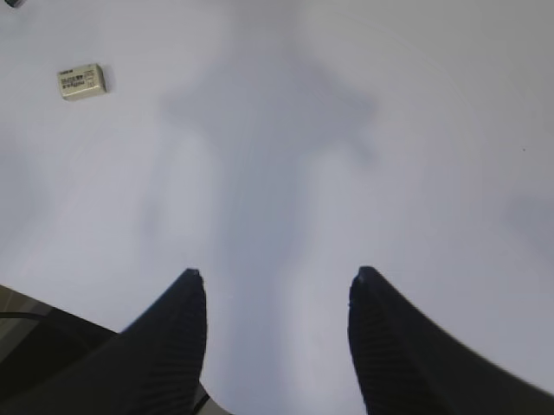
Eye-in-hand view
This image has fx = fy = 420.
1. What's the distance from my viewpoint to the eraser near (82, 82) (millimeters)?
Roughly 340 millimeters.
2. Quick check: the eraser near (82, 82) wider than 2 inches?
nope
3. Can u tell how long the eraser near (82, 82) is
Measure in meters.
Probably 0.037 meters.
